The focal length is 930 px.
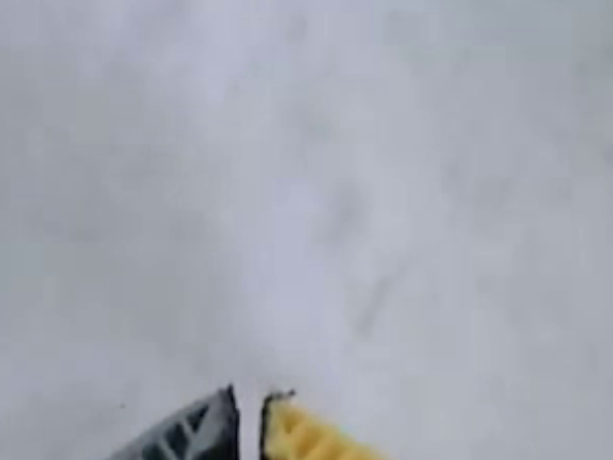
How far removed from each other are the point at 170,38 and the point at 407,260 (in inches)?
1.99

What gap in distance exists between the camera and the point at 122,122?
147mm

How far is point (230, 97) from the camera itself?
146 millimetres

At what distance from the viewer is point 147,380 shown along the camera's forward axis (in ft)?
0.489

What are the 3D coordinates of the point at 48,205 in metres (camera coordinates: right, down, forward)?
(-0.041, -0.004, 0.148)

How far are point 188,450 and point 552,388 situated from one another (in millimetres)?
63

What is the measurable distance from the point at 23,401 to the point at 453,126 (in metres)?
0.081

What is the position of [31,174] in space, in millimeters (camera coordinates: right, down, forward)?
(-43, -9, 148)

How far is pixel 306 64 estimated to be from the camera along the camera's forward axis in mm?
146

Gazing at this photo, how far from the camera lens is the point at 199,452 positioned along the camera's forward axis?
0.375 ft

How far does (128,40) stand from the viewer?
14.6 cm

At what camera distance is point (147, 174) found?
147mm

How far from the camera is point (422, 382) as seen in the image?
0.484 feet

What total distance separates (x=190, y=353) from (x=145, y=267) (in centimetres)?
1.6

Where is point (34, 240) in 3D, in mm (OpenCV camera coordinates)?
(-43, 2, 148)

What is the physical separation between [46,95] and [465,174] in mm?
66

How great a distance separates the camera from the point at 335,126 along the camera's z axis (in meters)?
0.146

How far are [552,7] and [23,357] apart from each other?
99 millimetres
